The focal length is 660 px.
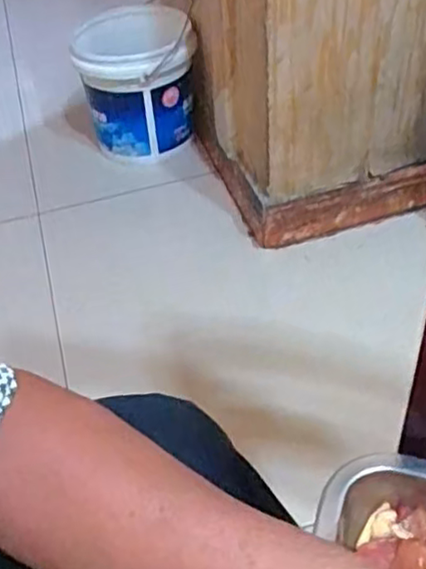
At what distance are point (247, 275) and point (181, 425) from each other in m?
0.832

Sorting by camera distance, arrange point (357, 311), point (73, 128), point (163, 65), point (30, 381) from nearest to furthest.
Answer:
point (30, 381)
point (357, 311)
point (163, 65)
point (73, 128)

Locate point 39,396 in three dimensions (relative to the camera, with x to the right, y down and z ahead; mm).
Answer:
(-92, 59, 348)

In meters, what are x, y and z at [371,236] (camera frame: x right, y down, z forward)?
(0.298, -0.091, 1.257)

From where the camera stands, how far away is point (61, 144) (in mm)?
1498

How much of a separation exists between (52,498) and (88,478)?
19 millimetres

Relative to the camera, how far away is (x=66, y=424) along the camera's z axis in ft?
1.105

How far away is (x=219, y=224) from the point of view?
132.6 centimetres

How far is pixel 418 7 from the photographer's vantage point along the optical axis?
3.538 ft

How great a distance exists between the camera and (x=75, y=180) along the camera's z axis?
140.2 centimetres

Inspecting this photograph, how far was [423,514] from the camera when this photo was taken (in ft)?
1.344

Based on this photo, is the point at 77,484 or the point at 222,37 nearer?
the point at 77,484

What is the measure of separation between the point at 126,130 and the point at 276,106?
422 millimetres

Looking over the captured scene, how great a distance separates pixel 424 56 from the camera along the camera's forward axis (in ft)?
3.713

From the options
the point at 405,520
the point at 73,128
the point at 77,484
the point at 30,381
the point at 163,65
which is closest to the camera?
the point at 77,484

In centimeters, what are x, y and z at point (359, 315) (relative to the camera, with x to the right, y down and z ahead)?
(25.8, 5.4, 118.3)

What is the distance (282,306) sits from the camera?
4.017ft

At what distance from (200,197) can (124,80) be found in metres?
0.278

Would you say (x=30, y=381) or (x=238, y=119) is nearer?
(x=30, y=381)

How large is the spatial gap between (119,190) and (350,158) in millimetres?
483

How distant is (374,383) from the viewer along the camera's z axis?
1024mm

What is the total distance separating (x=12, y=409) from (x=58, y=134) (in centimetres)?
128.4

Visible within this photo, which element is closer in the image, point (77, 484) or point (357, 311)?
point (77, 484)
